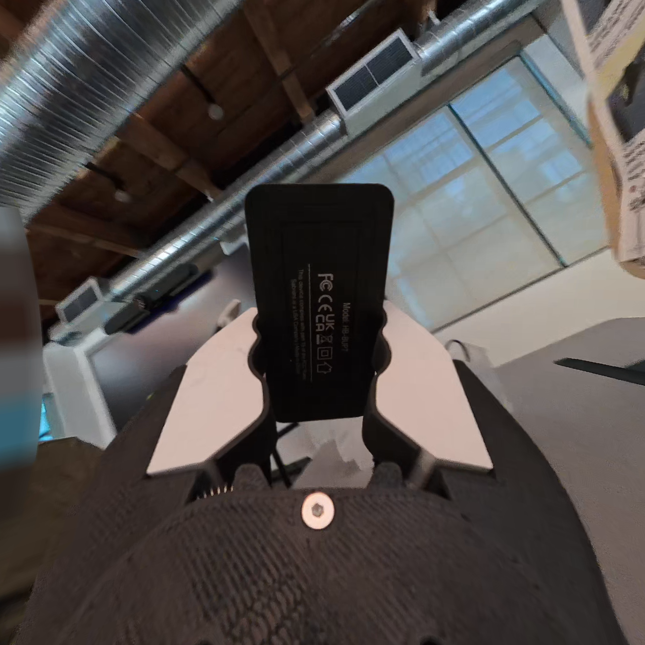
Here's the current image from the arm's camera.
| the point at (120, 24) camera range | 1.25m. |
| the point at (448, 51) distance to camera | 2.15m. |
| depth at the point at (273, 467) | 2.02m. |
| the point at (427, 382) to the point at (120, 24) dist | 2.07m. |
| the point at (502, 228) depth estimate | 2.67m. |
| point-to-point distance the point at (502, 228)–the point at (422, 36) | 1.75m. |
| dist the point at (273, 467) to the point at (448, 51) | 3.52m. |
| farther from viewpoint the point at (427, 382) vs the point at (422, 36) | The point at (422, 36). |
